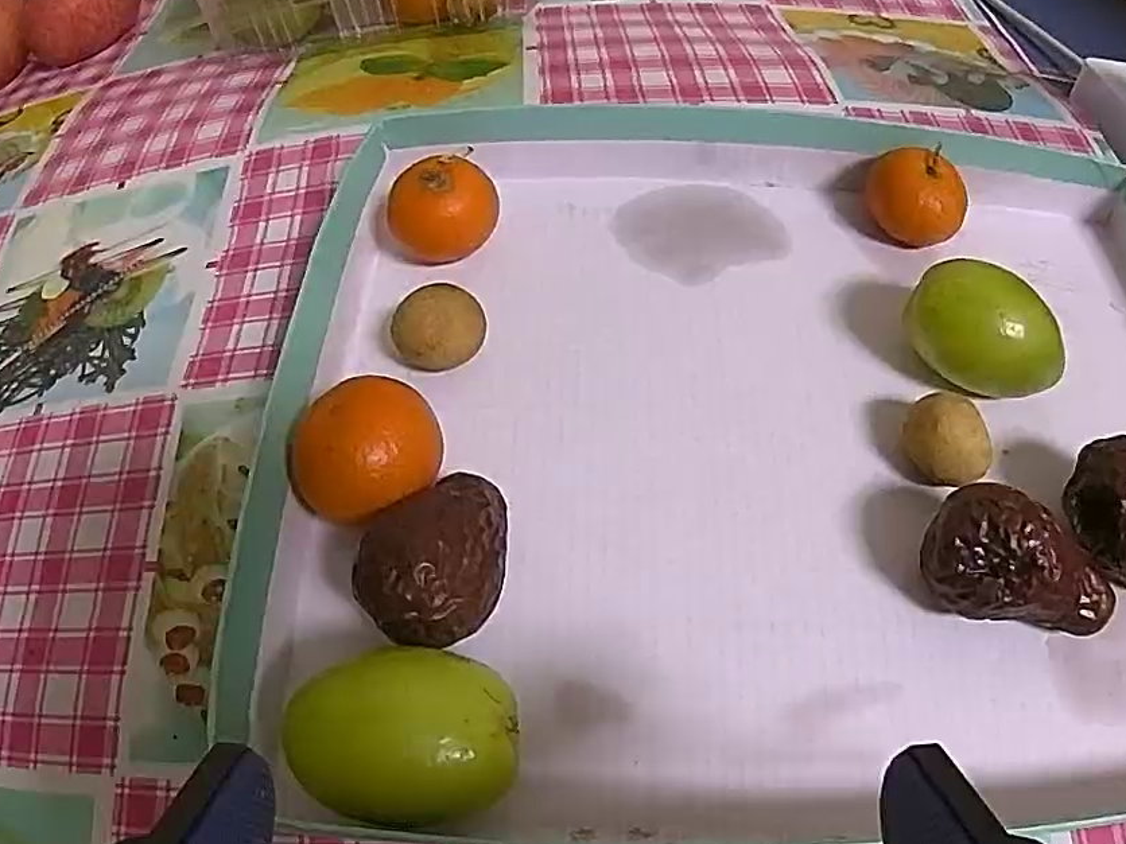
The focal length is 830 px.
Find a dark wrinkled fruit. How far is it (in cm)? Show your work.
Position in the image: (431, 560)
Opposite edges: (355, 557), (507, 563)
Size in pixels = sqrt((507 - 355)^2 + (563 - 557)^2) = 152 px
Real size ≈ 3.5 cm
Distance = focal length * real size / size in pixels = 830 * 3.5 / 152 = 19.1 cm
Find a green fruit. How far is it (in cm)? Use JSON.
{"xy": [983, 327], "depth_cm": 20.4}
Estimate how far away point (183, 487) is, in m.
0.23
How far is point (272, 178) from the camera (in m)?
0.29
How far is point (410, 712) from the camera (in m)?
0.16
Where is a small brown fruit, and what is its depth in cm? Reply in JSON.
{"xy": [438, 327], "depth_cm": 22.2}
